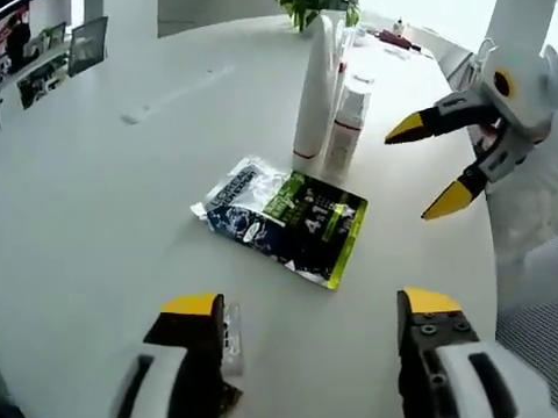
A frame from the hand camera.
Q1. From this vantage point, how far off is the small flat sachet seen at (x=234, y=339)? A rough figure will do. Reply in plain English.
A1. It's 17 cm away.

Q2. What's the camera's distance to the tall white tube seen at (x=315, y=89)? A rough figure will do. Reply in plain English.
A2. It's 20 cm away.

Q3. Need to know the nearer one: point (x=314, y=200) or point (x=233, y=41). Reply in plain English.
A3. Point (x=314, y=200).

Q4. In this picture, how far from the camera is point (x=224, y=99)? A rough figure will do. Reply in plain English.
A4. Approximately 40 cm.

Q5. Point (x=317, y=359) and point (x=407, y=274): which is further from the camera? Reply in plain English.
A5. Point (x=407, y=274), I'd say.

